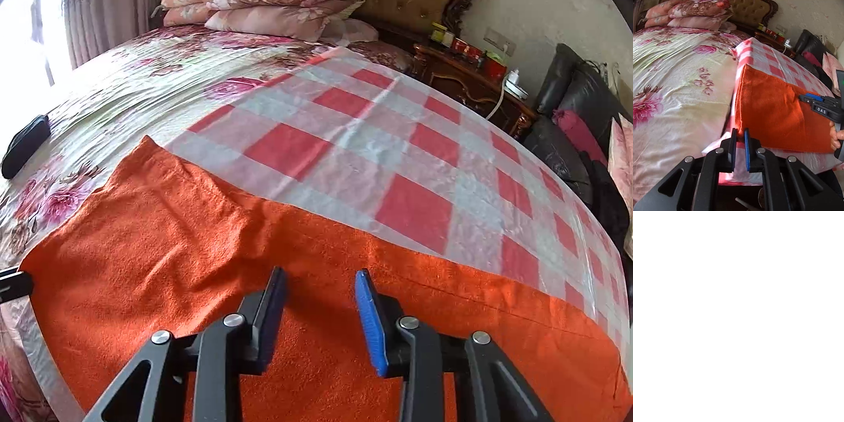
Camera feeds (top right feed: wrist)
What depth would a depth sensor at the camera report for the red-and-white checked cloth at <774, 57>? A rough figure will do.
Depth: 39 cm.

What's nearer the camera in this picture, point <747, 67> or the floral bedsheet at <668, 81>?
Point <747, 67> is nearer.

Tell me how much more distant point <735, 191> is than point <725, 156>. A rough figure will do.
The gap is 11 cm.

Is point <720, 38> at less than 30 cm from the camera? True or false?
False

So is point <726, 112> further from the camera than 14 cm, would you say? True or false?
True

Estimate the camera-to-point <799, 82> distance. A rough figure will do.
Roughly 32 cm from the viewpoint.

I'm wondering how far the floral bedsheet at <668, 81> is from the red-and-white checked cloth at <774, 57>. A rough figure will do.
approx 44 cm

